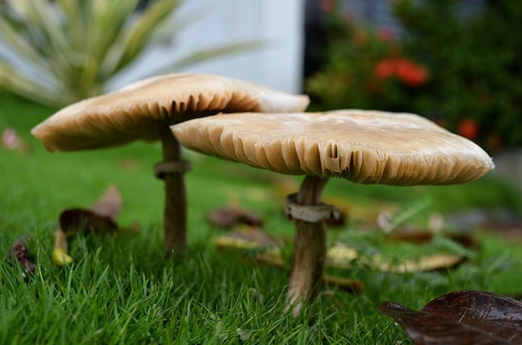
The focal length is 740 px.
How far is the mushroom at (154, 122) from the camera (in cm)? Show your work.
Edge pixels: (304, 95), (167, 253)
Real size ≈ 8.7 cm
Size in pixels = √((304 - 167)² + (253 - 95)²) = 209 px
Distance = focal length · real size / size in pixels = 740 · 8.7 / 209 = 30.8 cm
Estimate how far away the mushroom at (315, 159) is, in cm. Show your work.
Edge pixels: (286, 310), (491, 158)
Real size ≈ 9.1 cm
Size in pixels = √((491 - 286)² + (310 - 158)²) = 255 px
Distance = focal length · real size / size in pixels = 740 · 9.1 / 255 = 26.4 cm
